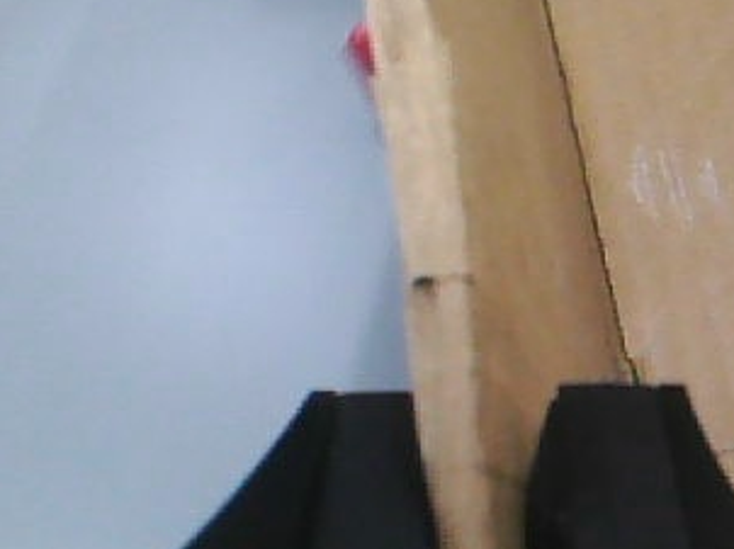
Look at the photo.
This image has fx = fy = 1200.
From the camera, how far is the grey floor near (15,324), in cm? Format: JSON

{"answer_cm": 132.3}

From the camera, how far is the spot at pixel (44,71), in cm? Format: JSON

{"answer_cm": 140.5}

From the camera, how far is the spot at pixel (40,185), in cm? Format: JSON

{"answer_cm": 131.1}

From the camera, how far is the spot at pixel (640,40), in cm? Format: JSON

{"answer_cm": 32.6}

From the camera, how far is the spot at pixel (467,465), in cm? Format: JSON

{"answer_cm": 10.0}

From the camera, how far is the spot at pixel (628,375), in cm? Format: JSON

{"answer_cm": 30.0}

